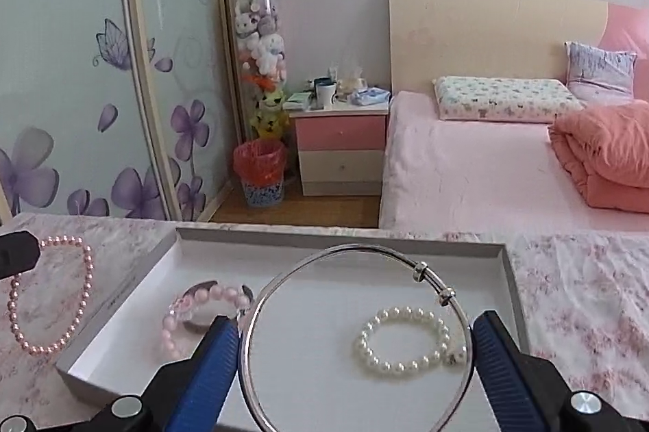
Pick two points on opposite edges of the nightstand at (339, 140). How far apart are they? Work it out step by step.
Physical span ≈ 46.8 cm
Opposite edges: (339, 100), (341, 194)
Span in the image = sqrt((341 - 339)^2 + (194 - 100)^2) = 94 px
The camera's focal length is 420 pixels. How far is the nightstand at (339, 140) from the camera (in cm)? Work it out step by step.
Distance from the camera = focal length * physical span / span in the image = 420 * 46.8 / 94 = 209.1 cm
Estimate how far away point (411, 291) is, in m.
0.360
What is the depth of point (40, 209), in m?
0.962
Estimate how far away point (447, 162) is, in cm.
137.6
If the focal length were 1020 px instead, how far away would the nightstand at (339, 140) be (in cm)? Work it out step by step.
Distance from the camera = focal length * physical span / span in the image = 1020 * 46.8 / 94 = 507.8 cm
